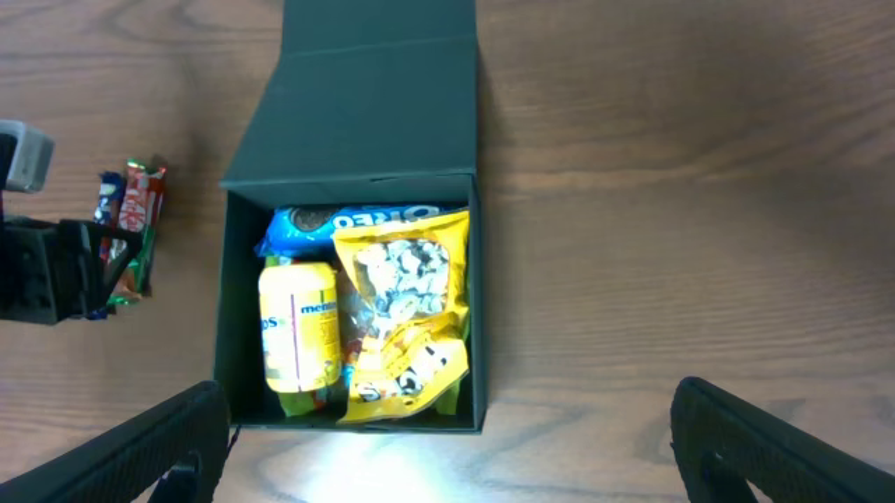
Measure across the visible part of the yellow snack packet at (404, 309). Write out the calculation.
Actual size: about 14.3 cm
Edge pixels: (400, 223), (409, 415)
Size in the image = sqrt((409 - 400)^2 + (415 - 223)^2) = 192 px
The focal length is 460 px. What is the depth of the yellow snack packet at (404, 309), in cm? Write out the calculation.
Depth = focal length * actual size / size in the image = 460 * 14.3 / 192 = 34.3 cm
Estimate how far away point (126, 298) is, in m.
0.417
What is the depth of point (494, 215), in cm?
40.4
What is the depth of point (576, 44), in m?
0.422
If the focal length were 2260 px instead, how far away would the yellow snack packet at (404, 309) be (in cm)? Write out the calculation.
Depth = focal length * actual size / size in the image = 2260 * 14.3 / 192 = 168.3 cm
